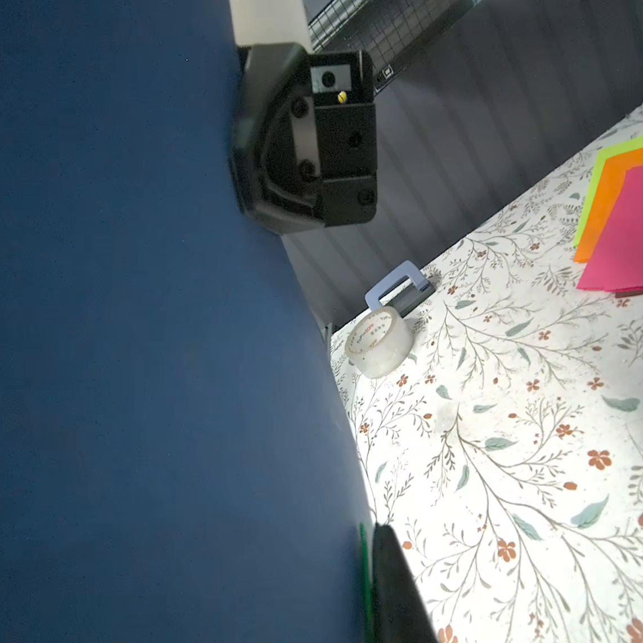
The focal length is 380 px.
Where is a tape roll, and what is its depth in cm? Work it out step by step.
Location: (380, 336)
Opposite edges: (354, 365), (404, 320)
Span in pixels = √((404 − 354)² + (365 − 320)²) = 67 px
True span ≈ 9.3 cm
Distance = focal length × true span / span in pixels = 380 × 9.3 / 67 = 52.7 cm
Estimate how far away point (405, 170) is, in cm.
67.3
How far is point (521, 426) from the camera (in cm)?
34.9
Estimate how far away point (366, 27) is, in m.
0.540
